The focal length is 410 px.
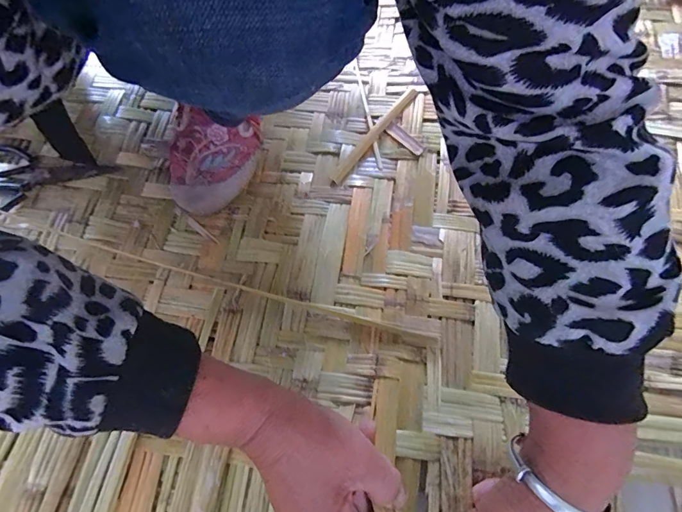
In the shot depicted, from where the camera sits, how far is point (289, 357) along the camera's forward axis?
1.222 ft

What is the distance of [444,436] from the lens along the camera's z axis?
0.334 m

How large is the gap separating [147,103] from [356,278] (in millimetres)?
361

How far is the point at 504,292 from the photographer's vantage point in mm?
239

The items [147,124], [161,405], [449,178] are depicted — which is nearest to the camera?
[161,405]

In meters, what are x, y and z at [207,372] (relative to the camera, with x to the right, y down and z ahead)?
(-0.080, 0.070, 0.243)

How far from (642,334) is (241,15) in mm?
224

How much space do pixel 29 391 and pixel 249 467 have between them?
19.1cm

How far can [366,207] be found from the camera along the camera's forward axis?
0.432m

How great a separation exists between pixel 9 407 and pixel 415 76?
495 millimetres

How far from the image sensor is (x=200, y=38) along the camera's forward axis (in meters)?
0.131

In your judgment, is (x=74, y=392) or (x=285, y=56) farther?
(x=74, y=392)

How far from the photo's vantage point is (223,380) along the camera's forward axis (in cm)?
24.3

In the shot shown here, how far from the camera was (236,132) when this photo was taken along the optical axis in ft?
1.476

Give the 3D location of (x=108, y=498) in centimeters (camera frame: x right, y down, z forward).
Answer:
(-19.4, 20.1, 33.7)

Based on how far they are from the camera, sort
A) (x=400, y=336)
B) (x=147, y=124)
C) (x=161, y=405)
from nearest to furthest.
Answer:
(x=161, y=405) → (x=400, y=336) → (x=147, y=124)

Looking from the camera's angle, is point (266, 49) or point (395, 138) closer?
point (266, 49)

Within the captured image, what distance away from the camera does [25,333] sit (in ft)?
0.676

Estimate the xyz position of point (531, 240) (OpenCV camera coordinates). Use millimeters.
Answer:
(103, -8, 219)

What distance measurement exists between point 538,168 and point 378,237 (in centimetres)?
21.1

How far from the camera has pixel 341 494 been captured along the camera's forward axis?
0.239 m

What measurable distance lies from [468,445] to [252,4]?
1.104 ft

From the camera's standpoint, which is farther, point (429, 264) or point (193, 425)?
point (429, 264)
